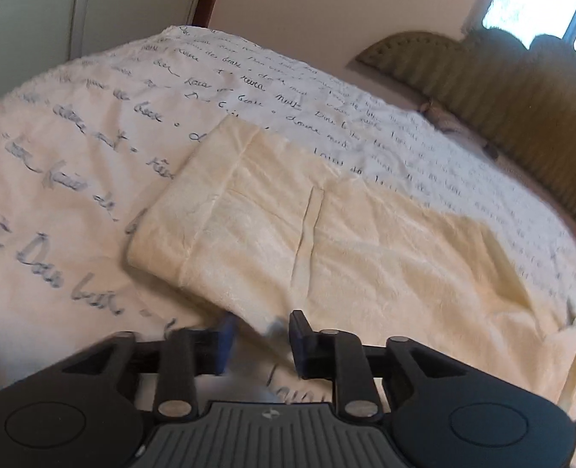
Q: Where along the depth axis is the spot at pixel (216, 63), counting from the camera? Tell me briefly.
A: 0.449 meters from the camera.
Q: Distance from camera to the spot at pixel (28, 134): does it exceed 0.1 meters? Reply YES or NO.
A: YES.
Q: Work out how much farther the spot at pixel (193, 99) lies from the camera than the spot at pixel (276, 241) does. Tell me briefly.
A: Close to 0.123 meters.
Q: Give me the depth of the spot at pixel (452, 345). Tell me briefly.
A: About 0.228 meters.
